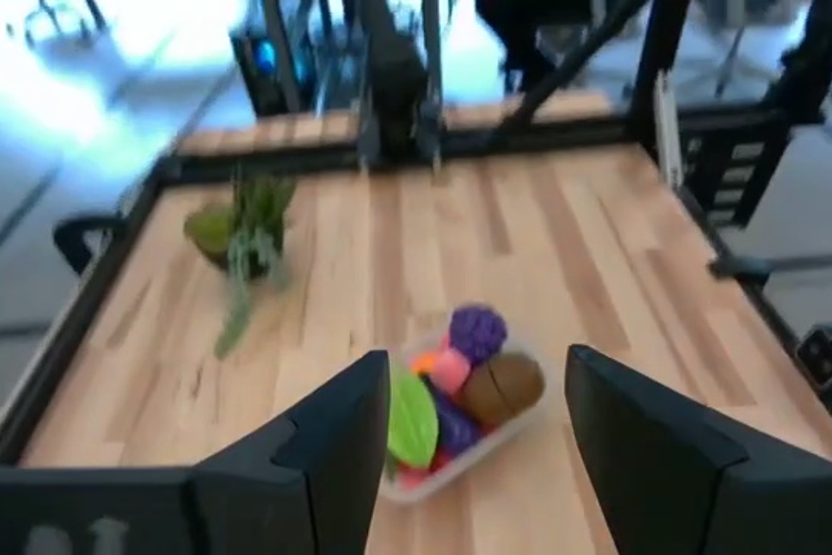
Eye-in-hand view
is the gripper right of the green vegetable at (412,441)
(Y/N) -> Y
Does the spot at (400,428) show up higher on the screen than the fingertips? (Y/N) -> N
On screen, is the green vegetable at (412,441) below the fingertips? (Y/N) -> Y
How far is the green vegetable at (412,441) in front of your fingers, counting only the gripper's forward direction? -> 0.202 meters
